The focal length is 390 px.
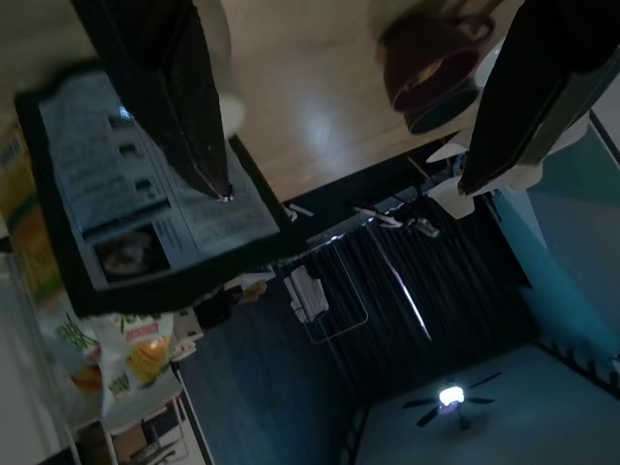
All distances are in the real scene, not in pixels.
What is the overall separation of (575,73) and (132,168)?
185mm

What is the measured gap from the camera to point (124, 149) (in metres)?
0.193

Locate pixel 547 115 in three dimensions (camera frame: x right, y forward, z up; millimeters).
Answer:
(45, 72, 24)

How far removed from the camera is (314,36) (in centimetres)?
33.7

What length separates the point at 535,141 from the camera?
7.9 centimetres

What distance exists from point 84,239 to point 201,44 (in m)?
0.138

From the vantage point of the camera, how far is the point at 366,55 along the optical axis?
40.0 centimetres

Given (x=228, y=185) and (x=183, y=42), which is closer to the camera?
(x=183, y=42)

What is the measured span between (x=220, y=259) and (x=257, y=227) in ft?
0.093

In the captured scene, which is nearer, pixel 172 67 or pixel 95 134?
pixel 172 67

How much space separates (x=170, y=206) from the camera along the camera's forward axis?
7.58 inches

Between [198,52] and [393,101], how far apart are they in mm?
359

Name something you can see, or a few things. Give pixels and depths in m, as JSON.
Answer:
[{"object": "dark pouch", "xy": [146, 213], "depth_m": 0.188}]

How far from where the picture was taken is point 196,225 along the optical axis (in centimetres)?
19.6

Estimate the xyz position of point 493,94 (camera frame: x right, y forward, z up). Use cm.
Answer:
(4.3, 8.9, 3.4)

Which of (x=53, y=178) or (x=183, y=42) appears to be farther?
(x=53, y=178)

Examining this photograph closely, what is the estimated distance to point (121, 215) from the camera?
0.185 m

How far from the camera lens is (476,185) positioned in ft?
0.326
